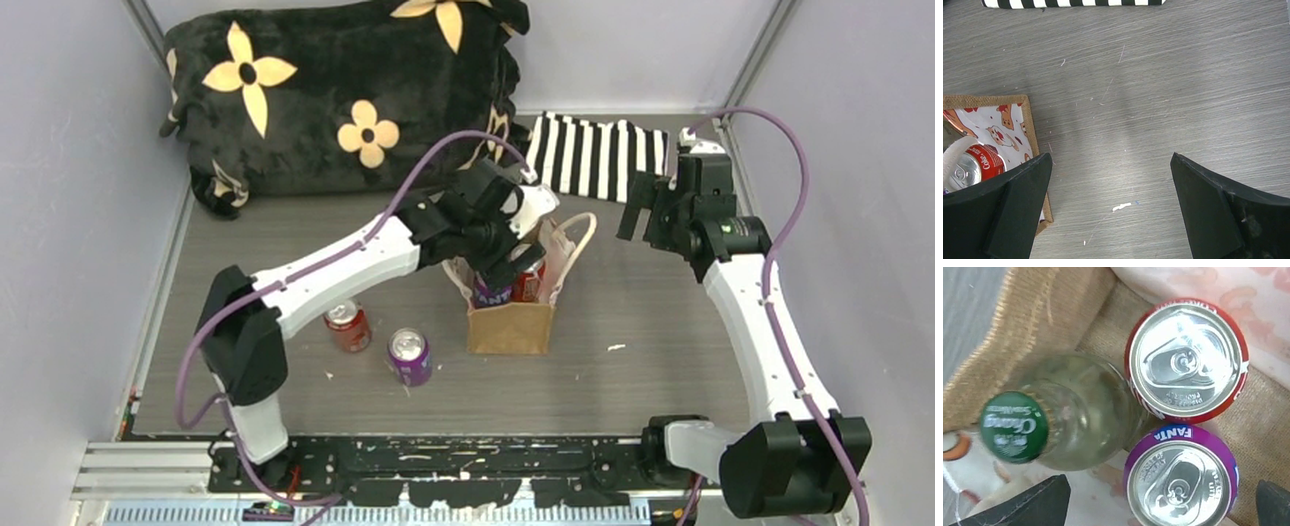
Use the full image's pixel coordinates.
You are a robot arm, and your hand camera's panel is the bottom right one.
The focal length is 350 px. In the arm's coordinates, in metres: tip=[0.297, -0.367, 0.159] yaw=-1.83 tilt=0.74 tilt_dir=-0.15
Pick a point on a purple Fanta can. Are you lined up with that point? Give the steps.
Purple Fanta can: at (1181, 481)
Where the gripper would land if lowered straight down: (1166, 471)
Gap right in the picture ~ 0.008 m
Gap up in the picture ~ -0.005 m
Picture right, in the arm's axes = (cos(yaw), sin(yaw)) = (cos(-1.83), sin(-1.83)) = (-0.256, -0.967)
Picture up, in the arm's axes = (-sin(yaw), cos(yaw)) = (0.967, -0.256)
Move = gap right * picture right + gap up * picture up = 0.008 * (-0.256, -0.967) + (-0.005) * (0.967, -0.256) = (-0.007, -0.006) m
New position = tip + move = (0.297, -0.367) + (-0.007, -0.006) = (0.290, -0.373) m
Distance to move = sqrt((-0.007)**2 + (-0.006)**2) = 0.009 m
Lined up (within 0.02 m)? 0.009 < 0.02, so yes
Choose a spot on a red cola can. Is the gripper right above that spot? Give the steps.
Red cola can: at (1187, 361)
Where the gripper would land if lowered straight down: (1166, 471)
Gap right in the picture ~ 0.009 m
Gap up in the picture ~ 0.055 m
Picture right, in the arm's axes = (cos(yaw), sin(yaw)) = (cos(-1.83), sin(-1.83)) = (-0.256, -0.967)
Picture up, in the arm's axes = (-sin(yaw), cos(yaw)) = (0.967, -0.256)
Move = gap right * picture right + gap up * picture up = 0.009 * (-0.256, -0.967) + 0.055 * (0.967, -0.256) = (0.051, -0.023) m
New position = tip + move = (0.297, -0.367) + (0.051, -0.023) = (0.348, -0.390) m
Distance to move = sqrt(0.051**2 + (-0.023)**2) = 0.056 m
Lined up (within 0.02 m)? 0.056 >= 0.02, so no
